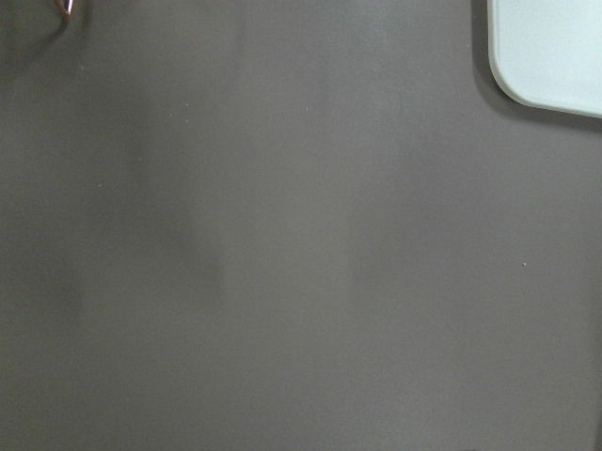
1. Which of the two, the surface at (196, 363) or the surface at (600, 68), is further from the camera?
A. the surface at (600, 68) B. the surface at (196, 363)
A
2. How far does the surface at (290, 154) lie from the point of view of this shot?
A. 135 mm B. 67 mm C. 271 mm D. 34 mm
C
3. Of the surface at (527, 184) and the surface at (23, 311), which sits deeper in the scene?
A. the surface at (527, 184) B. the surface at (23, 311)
A
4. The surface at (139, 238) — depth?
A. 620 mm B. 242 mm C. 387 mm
B
